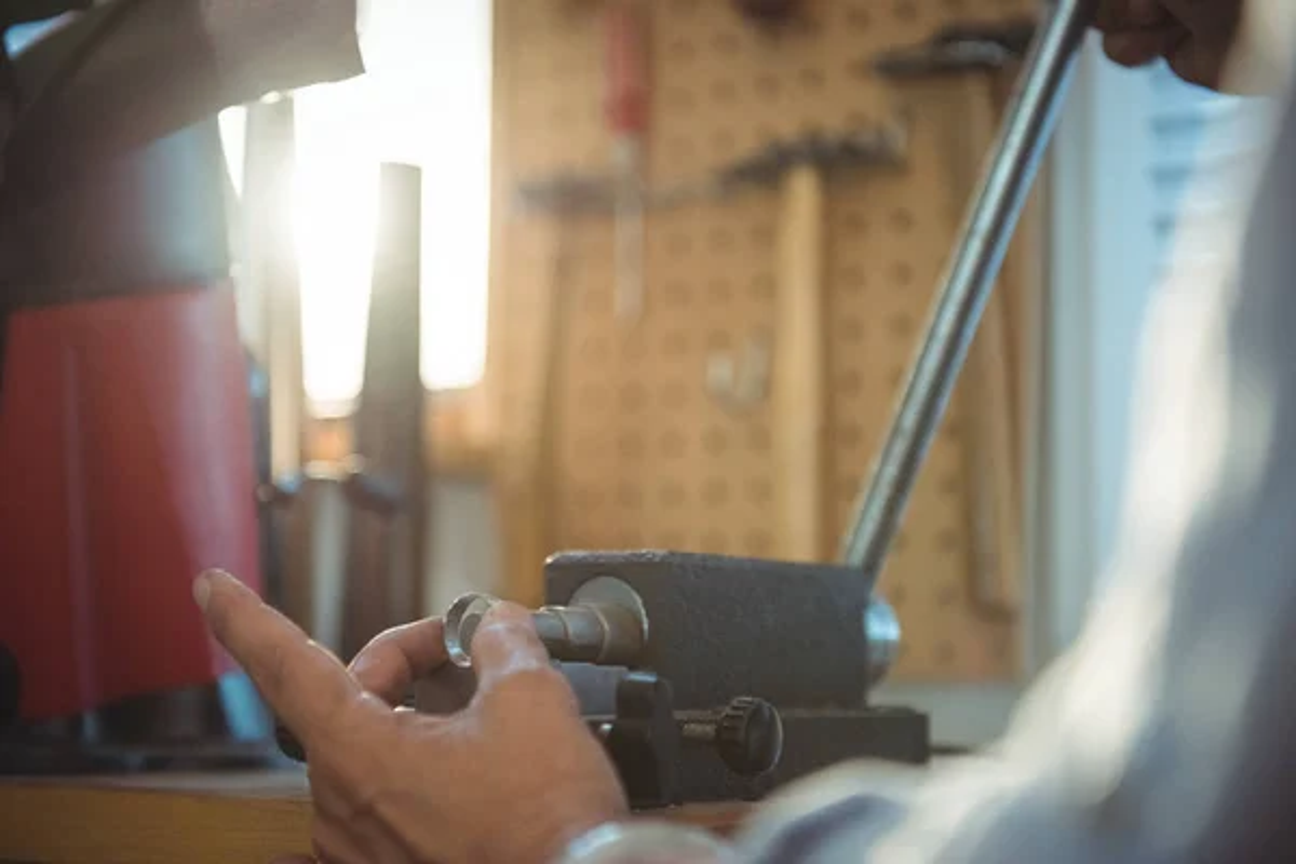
distance between the metal cylinder seen at 590,633 and the metal knob seen at 741,735 ... 7.6 centimeters
breadth of the metal knob seen at 741,735 ... 3.2 centimeters
the metal cylinder seen at 590,633 width across ... 2.4 centimeters
